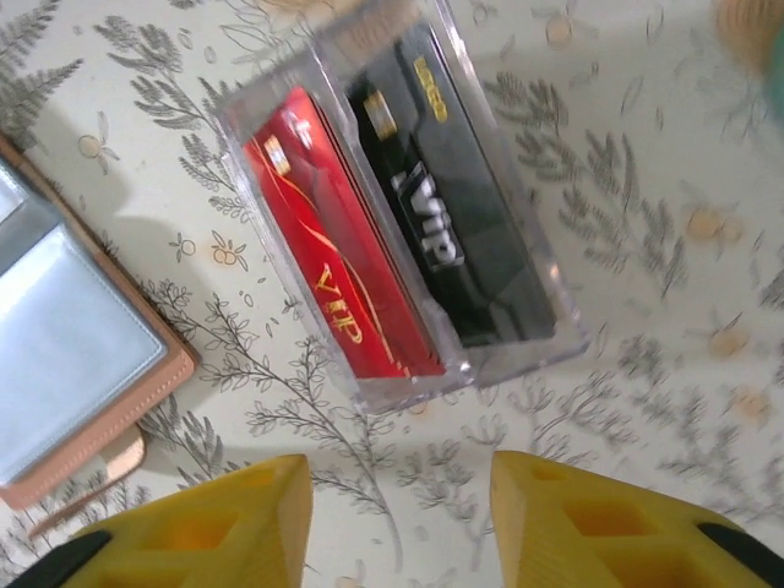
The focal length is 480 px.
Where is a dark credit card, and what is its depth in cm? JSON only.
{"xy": [418, 140], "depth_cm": 13.0}
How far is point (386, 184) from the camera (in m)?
0.140
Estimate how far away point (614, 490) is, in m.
0.072
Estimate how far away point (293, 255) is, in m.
0.167
